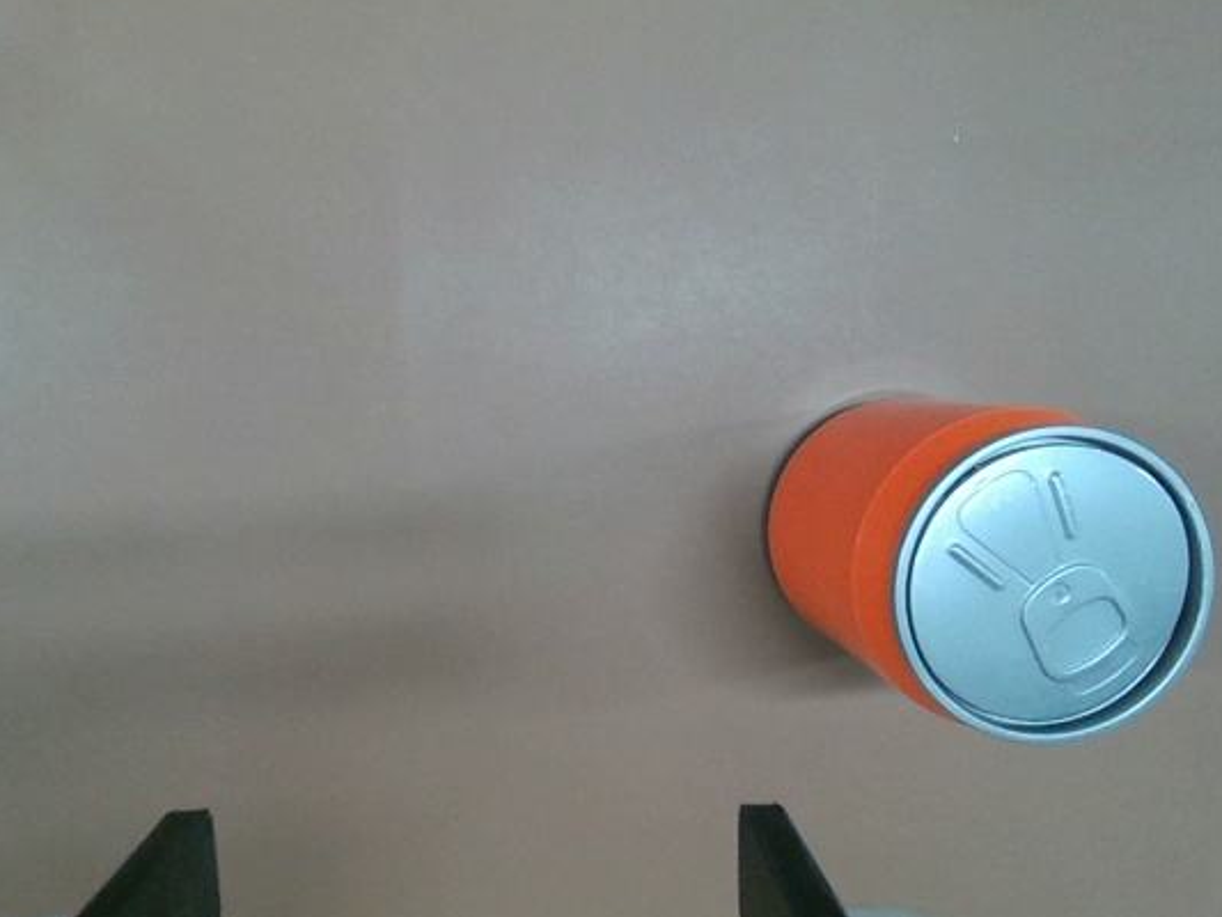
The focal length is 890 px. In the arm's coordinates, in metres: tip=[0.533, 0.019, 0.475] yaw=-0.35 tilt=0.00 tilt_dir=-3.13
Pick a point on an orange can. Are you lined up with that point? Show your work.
Orange can: pixel (1007, 560)
Where the gripper would land: (519, 500)
Error right in the image ≈ 0.253 m
Error up in the image ≈ -0.012 m
Image right, in the arm's axes = (cos(yaw), sin(yaw)) = (cos(-0.35), sin(-0.35)) = (0.939, -0.343)
Image up, in the arm's axes = (-sin(yaw), cos(yaw)) = (0.343, 0.939)
Move = error right * image right + error up * image up = 0.253 * (0.939, -0.343) + (-0.012) * (0.343, 0.939) = (0.233, -0.098) m
New position = tip + move = (0.533, 0.019) + (0.233, -0.098) = (0.766, -0.079) m
Length of the move = sqrt(0.233^2 + (-0.098)^2) = 0.253 m
Lined up (within 0.02 m)? 0.253 >= 0.02, so no
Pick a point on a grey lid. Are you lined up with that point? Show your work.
Grey lid: pixel (1053, 585)
Where the gripper would land: (519, 500)
Error right in the image ≈ 0.278 m
Error up in the image ≈ -0.025 m
Image right, in the arm's axes = (cos(yaw), sin(yaw)) = (cos(-0.35), sin(-0.35)) = (0.939, -0.343)
Image up, in the arm's axes = (-sin(yaw), cos(yaw)) = (0.343, 0.939)
Move = error right * image right + error up * image up = 0.278 * (0.939, -0.343) + (-0.025) * (0.343, 0.939) = (0.252, -0.119) m
New position = tip + move = (0.533, 0.019) + (0.252, -0.119) = (0.785, -0.100) m
Length of the move = sqrt(0.252^2 + (-0.119)^2) = 0.279 m
Lined up (within 0.02 m)? 0.279 >= 0.02, so no
